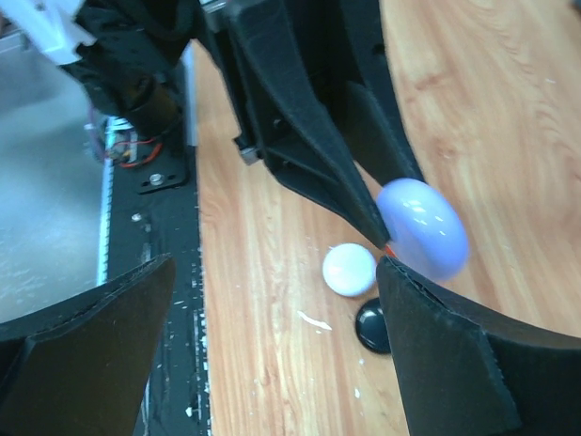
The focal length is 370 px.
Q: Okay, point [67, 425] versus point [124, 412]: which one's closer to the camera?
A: point [67, 425]
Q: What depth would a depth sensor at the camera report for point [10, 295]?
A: 434 mm
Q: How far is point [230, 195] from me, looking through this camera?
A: 415 mm
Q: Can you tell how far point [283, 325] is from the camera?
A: 349 mm
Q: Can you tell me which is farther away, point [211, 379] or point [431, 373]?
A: point [211, 379]
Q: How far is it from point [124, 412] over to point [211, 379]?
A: 262 mm
